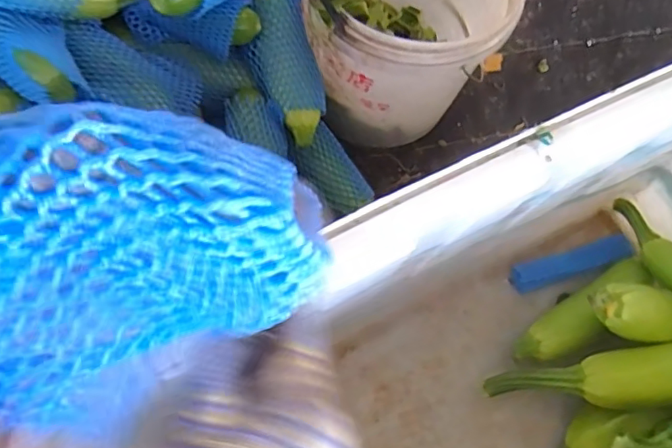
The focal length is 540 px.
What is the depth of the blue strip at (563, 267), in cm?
69.1
